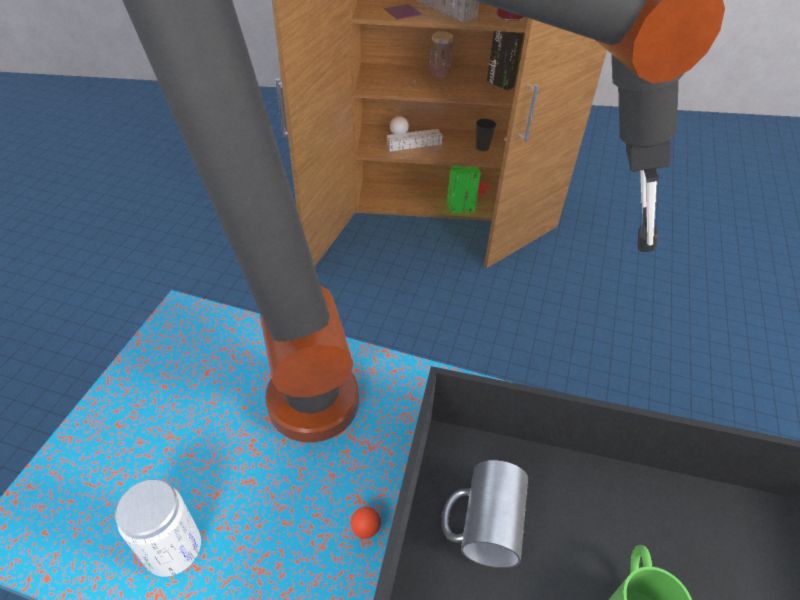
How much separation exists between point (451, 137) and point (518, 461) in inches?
60.51

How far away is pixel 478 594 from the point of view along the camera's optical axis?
2.425ft

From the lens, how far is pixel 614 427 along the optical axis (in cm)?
81.8

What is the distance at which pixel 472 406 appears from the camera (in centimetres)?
85.9

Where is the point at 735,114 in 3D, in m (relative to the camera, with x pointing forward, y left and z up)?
(2.827, -1.571, 0.869)

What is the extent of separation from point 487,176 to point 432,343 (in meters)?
0.842

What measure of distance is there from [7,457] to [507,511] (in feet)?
4.520

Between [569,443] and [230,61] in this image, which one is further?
[569,443]

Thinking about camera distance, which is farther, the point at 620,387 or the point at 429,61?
the point at 429,61

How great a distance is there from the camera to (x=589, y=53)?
169.3cm

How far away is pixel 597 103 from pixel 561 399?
7.894ft

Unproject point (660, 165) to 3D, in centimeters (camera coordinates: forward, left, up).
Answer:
(76.9, -33.2, 17.1)

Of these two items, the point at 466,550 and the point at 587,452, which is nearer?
the point at 466,550

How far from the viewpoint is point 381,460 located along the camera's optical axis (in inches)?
33.96

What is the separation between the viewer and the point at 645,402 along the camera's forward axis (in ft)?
5.565

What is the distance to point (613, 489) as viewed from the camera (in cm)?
83.9

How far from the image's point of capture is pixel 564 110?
1.784 m
